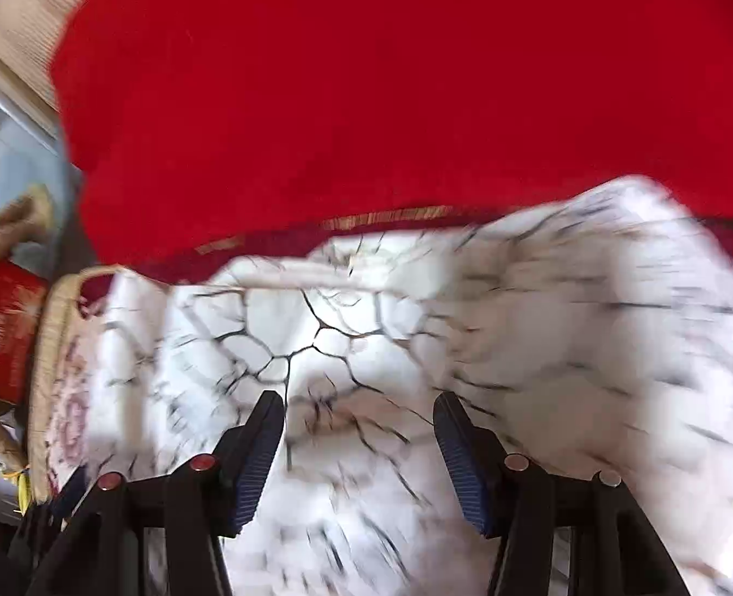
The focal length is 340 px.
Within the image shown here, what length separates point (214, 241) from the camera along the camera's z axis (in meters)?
0.329

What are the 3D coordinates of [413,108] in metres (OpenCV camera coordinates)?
(0.033, -0.133, 0.205)

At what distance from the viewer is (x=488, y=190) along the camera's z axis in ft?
0.679

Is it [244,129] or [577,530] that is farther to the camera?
[244,129]

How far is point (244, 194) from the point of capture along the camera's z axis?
29.1cm

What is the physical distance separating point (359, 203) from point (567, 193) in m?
0.153

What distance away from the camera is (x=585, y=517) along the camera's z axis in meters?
0.054

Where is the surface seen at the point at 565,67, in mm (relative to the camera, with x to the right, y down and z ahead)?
(129, -149, 148)

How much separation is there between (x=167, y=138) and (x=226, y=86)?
0.376 feet

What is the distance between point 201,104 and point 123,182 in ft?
0.723

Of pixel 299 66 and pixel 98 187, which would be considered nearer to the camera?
pixel 299 66

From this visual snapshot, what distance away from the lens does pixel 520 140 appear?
186mm

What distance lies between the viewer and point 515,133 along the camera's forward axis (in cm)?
18.5

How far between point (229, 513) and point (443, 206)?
0.709ft

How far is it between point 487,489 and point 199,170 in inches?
14.26

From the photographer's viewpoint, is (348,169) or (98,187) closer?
(348,169)

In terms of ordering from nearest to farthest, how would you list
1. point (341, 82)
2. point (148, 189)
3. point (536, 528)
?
1. point (536, 528)
2. point (341, 82)
3. point (148, 189)

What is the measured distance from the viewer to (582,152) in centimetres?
16.9

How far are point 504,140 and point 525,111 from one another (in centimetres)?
2.6

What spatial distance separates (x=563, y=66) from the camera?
0.148 m

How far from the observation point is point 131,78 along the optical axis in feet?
0.944

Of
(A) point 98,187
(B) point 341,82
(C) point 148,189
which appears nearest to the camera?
(B) point 341,82

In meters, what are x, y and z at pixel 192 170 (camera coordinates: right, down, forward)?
(-0.187, -0.140, 0.307)
